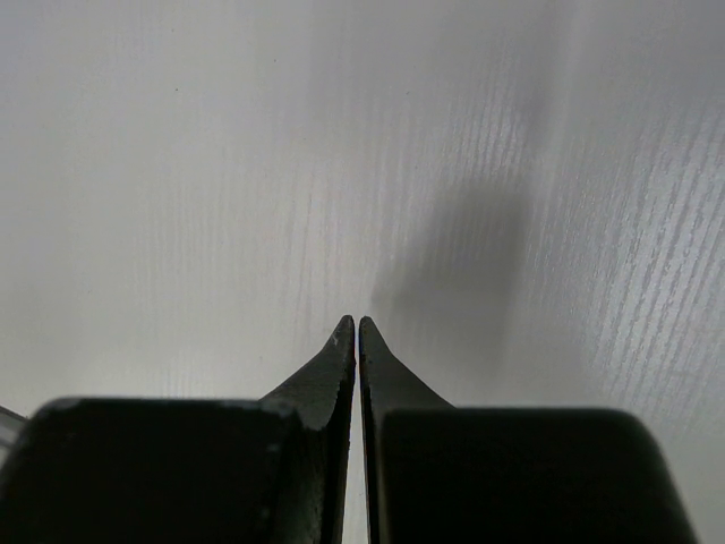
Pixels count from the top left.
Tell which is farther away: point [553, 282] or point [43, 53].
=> Point [43, 53].
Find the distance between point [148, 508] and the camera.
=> 2.9 centimetres.
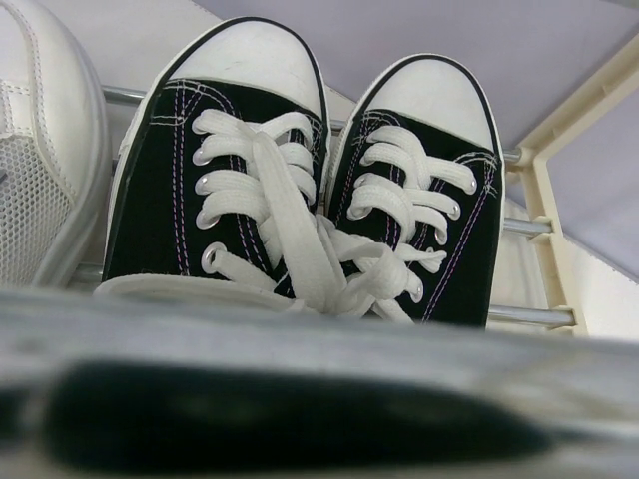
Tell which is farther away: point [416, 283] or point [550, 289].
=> Point [550, 289].
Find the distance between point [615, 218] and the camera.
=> 26.9 centimetres.
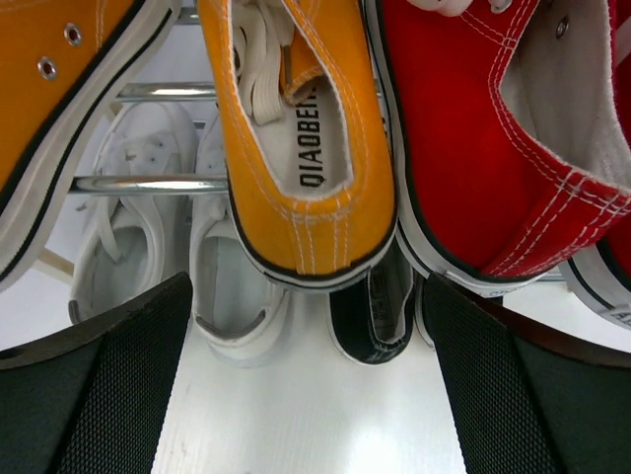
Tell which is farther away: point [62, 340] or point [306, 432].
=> Point [306, 432].
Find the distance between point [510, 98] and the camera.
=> 15.5 centimetres.
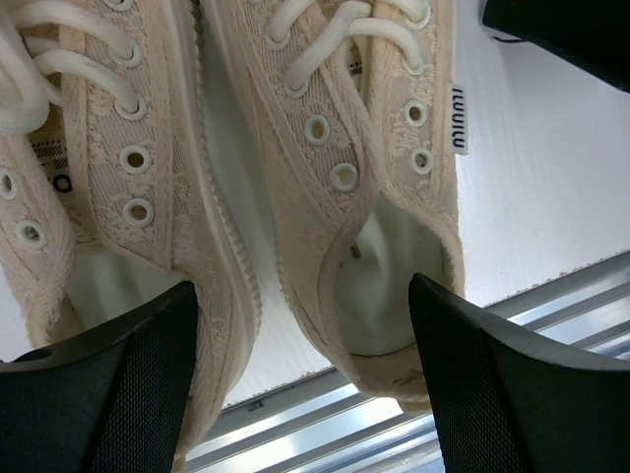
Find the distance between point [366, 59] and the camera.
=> 12.2 centimetres.
